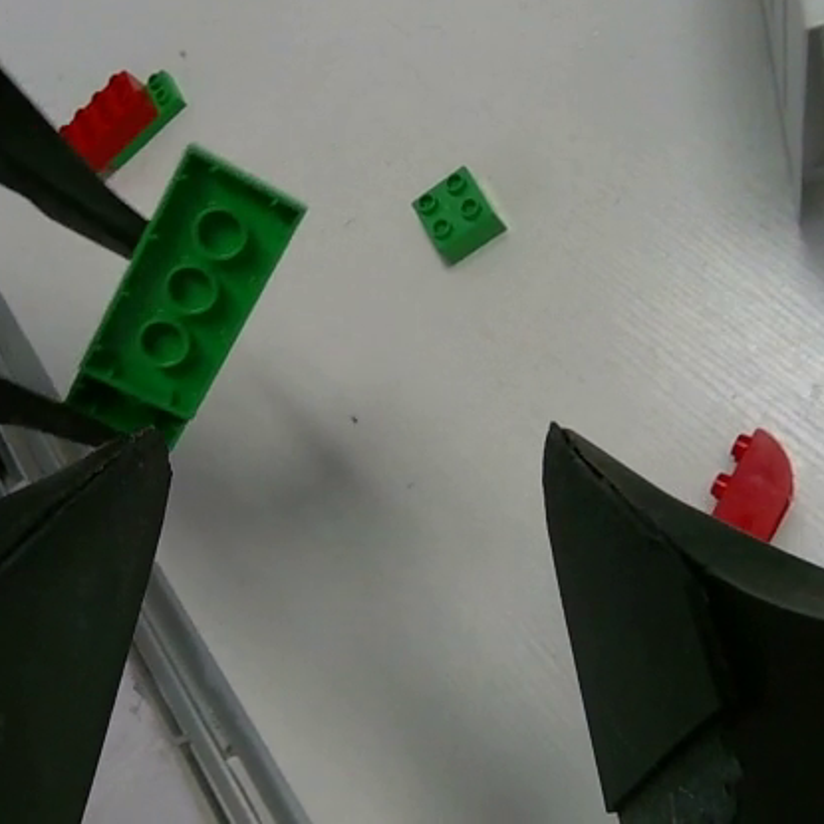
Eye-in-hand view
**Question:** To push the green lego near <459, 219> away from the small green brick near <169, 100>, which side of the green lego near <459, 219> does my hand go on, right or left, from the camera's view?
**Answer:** left

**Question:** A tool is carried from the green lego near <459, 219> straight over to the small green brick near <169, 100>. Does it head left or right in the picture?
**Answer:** left

